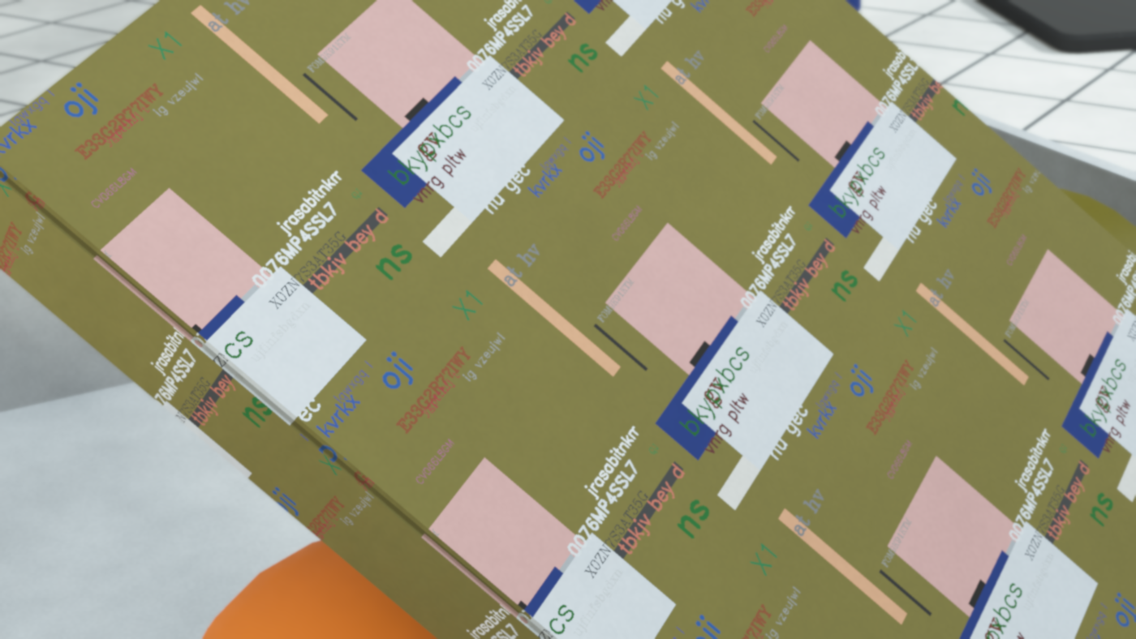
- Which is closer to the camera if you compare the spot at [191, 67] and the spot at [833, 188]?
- The spot at [191, 67].
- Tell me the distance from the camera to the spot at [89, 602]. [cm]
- 39 cm.
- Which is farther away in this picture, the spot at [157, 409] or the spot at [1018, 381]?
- The spot at [157, 409].
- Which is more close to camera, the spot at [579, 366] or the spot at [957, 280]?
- The spot at [579, 366].
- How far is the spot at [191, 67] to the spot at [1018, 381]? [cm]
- 14 cm.
